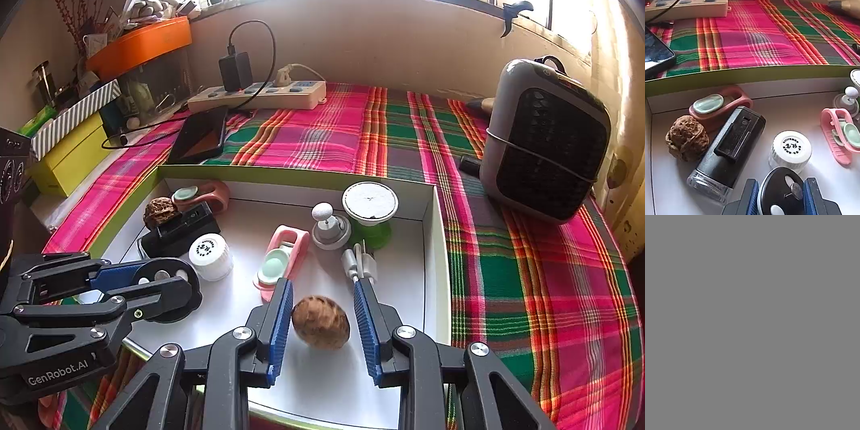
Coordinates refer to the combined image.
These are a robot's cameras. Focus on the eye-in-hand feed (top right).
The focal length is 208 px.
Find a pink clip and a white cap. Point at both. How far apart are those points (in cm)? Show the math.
Pink clip: pixel (840, 136), depth ≈ 15.6 cm
White cap: pixel (790, 147), depth ≈ 13.7 cm
Difference across the image ≈ 4.0 cm
Depth difference = 15.6 - 13.7 = 1.9 cm
Total distance = √(difference across the image² + depth difference²) = √(4.0² + 1.9²) = 4.4 cm
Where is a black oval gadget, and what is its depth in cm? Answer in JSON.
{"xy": [781, 208], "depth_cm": 10.8}
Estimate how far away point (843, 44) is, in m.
0.314
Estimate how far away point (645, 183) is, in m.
0.105
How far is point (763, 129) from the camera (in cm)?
15.0
